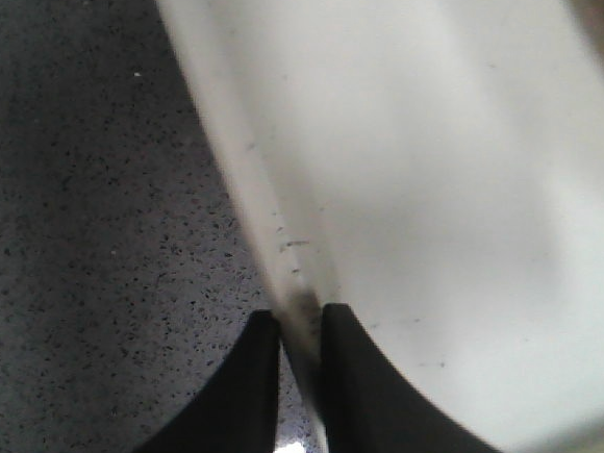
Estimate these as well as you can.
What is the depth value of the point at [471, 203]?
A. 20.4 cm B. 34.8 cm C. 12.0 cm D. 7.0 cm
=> C
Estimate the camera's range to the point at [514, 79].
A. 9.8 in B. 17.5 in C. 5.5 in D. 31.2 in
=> C
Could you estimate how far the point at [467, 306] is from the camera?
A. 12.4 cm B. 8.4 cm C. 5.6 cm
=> A
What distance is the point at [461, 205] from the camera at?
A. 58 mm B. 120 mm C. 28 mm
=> B
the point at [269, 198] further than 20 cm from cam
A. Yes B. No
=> B
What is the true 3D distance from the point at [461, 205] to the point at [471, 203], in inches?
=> 0.1 in
